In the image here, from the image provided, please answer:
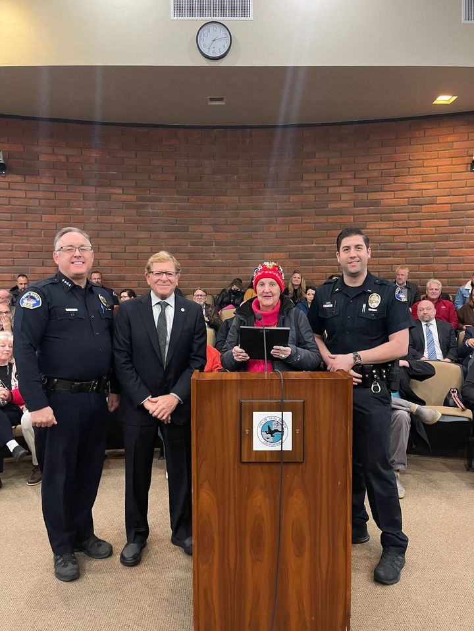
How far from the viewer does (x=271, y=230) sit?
7.19m

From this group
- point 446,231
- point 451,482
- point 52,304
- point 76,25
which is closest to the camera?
point 52,304

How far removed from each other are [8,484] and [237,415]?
2742 millimetres

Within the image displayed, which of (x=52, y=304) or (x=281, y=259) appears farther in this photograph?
(x=281, y=259)

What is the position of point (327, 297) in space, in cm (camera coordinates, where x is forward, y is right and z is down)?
(233, 46, -9)

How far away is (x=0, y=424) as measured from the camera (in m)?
3.31

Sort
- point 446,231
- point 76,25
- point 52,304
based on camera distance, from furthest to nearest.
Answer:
point 446,231, point 76,25, point 52,304

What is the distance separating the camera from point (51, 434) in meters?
2.22

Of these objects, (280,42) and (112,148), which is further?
(112,148)

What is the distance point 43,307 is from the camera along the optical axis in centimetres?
215

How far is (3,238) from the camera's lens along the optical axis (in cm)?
686

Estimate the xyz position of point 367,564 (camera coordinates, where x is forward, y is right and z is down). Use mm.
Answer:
(2314, 657, 1257)

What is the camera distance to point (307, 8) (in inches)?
201

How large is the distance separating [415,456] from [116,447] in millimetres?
2505

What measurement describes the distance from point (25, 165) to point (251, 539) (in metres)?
6.88

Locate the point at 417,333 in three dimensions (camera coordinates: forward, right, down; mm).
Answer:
(4742, 1855, 187)

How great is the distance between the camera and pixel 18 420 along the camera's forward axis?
11.8 ft

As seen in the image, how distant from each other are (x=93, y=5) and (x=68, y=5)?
0.27 meters

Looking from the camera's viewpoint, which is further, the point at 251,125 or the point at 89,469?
the point at 251,125

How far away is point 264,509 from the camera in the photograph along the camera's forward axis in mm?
1544

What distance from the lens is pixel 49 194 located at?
6922 mm

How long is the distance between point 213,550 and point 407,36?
225 inches

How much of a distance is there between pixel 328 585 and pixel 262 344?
0.86 meters
